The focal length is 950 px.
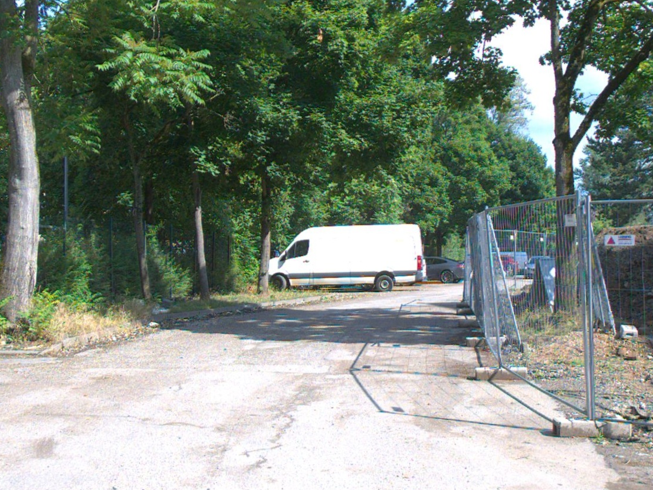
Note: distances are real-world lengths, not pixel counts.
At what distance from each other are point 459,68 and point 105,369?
34.8 feet

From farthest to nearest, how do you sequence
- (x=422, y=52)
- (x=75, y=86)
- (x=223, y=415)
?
1. (x=75, y=86)
2. (x=422, y=52)
3. (x=223, y=415)

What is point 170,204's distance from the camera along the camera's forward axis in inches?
1456

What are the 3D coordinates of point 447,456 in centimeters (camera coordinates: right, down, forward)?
(93, 155, 732)

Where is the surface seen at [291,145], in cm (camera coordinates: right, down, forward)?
(-101, -272, 2744)

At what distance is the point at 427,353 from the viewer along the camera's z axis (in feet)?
46.6

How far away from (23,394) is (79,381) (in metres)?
1.05

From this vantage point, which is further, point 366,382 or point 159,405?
point 366,382

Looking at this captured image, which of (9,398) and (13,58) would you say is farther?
(13,58)

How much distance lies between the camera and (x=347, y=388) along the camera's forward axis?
1103cm

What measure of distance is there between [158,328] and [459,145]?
1949 inches

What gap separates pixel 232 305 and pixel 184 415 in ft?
49.7

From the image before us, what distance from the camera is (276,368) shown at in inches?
507

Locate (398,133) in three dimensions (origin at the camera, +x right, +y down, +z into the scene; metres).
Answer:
(2.17, -3.19, 28.78)

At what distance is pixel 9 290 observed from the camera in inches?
596

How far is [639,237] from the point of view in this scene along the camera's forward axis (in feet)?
90.0

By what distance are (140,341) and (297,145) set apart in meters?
12.5

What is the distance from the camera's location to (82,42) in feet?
62.0

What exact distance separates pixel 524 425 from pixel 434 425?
2.62 feet

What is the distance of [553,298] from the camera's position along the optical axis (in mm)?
16734

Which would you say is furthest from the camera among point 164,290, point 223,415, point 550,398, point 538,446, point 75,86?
point 164,290

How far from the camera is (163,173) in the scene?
28091mm

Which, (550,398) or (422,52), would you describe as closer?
(550,398)
